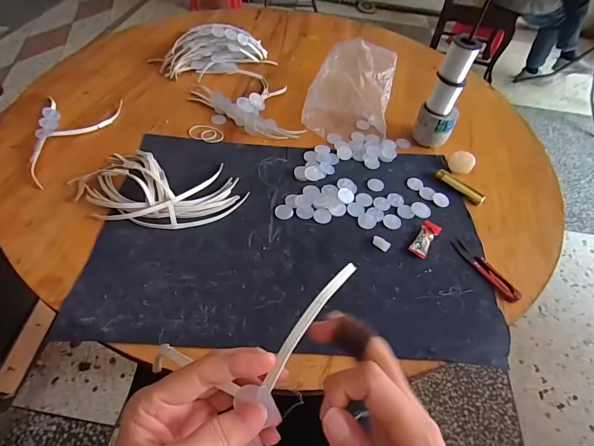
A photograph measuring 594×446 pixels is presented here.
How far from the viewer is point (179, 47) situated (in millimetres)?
705

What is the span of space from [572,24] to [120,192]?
2.41m

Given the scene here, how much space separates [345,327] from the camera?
226 millimetres

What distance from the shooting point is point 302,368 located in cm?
37.9

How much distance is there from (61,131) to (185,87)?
227mm

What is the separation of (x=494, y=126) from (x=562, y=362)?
901 millimetres

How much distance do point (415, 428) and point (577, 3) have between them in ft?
8.11

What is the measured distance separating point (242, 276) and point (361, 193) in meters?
0.22

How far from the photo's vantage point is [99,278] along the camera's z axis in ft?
1.38

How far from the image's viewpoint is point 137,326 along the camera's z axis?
0.39 meters

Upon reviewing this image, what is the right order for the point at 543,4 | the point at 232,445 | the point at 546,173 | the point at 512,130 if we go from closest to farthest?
1. the point at 232,445
2. the point at 546,173
3. the point at 512,130
4. the point at 543,4

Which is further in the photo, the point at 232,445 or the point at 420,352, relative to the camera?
the point at 420,352

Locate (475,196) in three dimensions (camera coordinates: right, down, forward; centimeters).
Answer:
(27.6, -4.1, 55.0)

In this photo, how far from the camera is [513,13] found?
187.9 centimetres

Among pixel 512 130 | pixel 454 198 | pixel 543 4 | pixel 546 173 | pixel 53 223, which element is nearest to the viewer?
pixel 53 223

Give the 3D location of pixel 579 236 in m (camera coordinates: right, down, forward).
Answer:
(1.150, 0.055, 1.454)

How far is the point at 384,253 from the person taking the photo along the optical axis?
18.70 inches

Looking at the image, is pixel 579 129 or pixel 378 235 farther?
pixel 579 129

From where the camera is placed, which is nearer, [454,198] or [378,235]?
[378,235]

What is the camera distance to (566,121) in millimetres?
1868

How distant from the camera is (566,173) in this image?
167.6 centimetres

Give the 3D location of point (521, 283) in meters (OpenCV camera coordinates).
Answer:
(0.300, 0.081, 0.477)

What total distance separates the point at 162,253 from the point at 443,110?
0.49m
